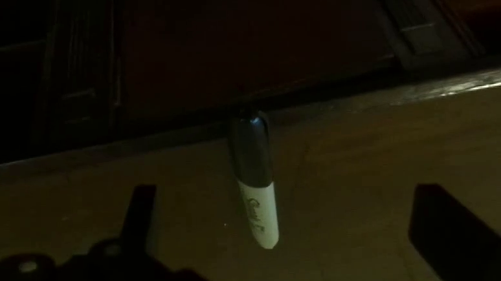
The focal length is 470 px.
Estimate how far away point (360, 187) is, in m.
0.286
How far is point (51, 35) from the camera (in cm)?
32.1
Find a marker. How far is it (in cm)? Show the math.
Pixel: (249, 125)
Opposite edges: (237, 181), (272, 178)
Apparent size = √((272 − 237)² + (181 − 178)²) = 35 px
Real size ≈ 1.7 cm
Distance from the camera = focal length × real size ÷ apparent size = 470 × 1.7 ÷ 35 = 22.8 cm
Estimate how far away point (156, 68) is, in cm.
28.2
